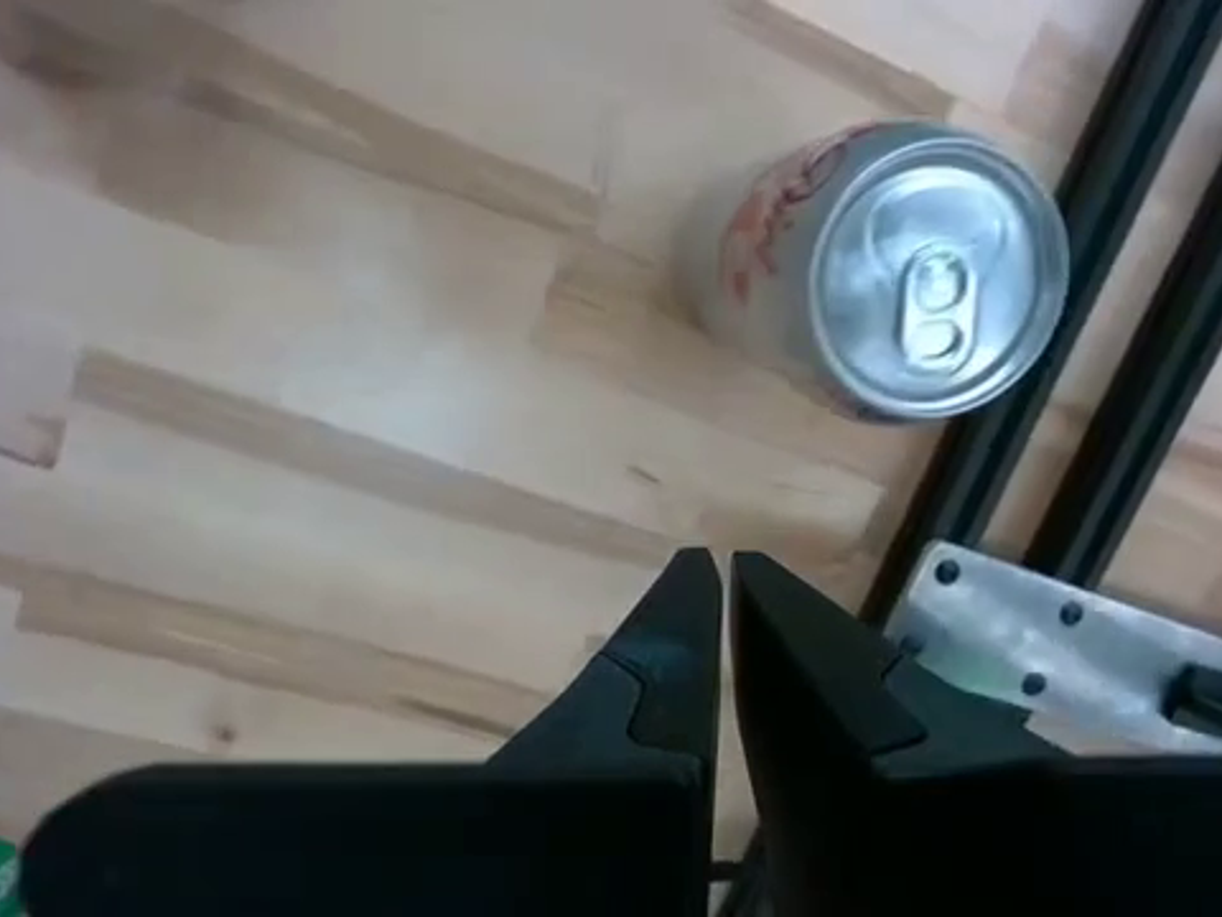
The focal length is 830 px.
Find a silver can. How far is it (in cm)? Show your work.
Position in the image: (874, 268)
Opposite edges: (809, 390), (954, 130)
Size in the image = sqrt((954 - 809)^2 + (390 - 130)^2) = 298 px
Actual size ≈ 5.7 cm
Distance = focal length * actual size / size in the image = 830 * 5.7 / 298 = 15.9 cm
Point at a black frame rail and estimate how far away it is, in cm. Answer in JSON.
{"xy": [1179, 370], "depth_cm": 29.5}
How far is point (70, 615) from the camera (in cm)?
27.7
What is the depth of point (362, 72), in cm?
24.7
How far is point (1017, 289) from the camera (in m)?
0.166
